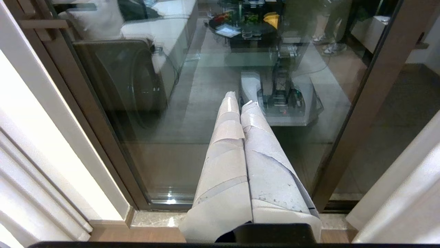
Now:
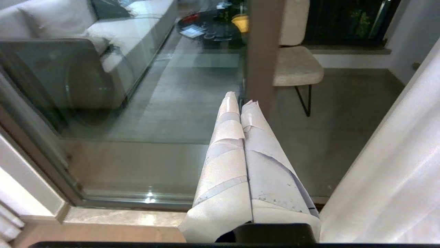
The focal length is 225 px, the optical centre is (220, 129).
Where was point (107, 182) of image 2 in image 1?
[170, 184]
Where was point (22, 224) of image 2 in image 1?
[90, 228]
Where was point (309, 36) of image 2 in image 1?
hidden
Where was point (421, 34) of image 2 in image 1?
out of view
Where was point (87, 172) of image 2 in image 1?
[152, 176]
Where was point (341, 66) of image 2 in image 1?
hidden
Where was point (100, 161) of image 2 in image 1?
[168, 164]
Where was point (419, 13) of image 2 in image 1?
out of view
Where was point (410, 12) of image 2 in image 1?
out of view
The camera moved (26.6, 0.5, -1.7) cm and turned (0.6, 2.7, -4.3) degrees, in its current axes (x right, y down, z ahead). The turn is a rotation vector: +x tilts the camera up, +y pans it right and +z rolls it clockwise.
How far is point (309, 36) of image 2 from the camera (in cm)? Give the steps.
Match in image 1: hidden, so can't triangulate
Estimated depth: about 220.6 cm
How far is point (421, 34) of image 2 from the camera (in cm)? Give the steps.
Match in image 1: out of view, so can't triangulate
Estimated depth: about 190.2 cm
